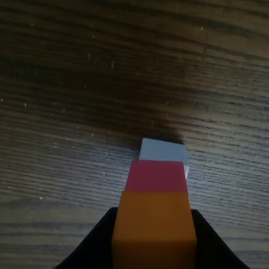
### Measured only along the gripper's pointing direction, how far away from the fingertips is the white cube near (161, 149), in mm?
Approx. 50 millimetres.

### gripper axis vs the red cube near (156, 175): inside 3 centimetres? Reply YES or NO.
YES

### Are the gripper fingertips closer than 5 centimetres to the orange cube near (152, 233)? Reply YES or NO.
YES

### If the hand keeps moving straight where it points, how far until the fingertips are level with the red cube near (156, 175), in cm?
Still 1.6 centimetres.

